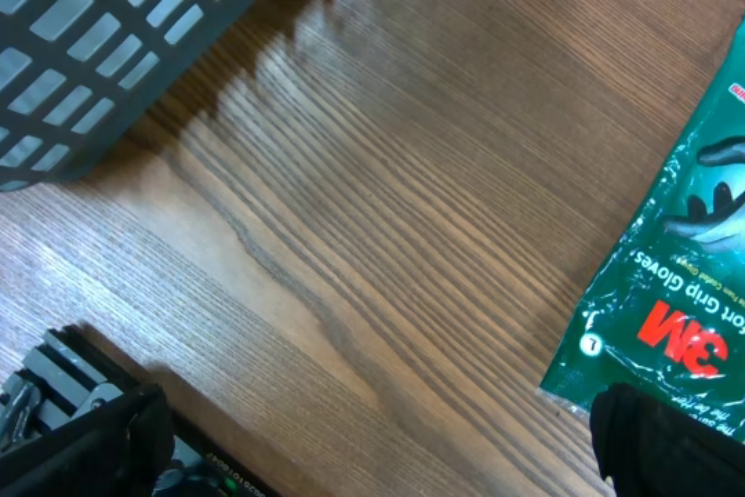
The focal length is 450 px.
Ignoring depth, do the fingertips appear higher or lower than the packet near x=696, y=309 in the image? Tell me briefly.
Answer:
The fingertips are lower in the image.
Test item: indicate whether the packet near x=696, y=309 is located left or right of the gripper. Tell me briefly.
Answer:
Should be right.
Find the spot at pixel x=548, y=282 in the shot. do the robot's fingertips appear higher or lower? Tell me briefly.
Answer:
The robot's fingertips are lower in the shot.
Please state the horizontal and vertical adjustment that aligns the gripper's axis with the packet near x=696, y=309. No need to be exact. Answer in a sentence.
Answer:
The gripper should go 20 centimetres right and 9 centimetres down.
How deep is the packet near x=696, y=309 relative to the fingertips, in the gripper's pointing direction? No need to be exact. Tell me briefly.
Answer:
17 centimetres more.
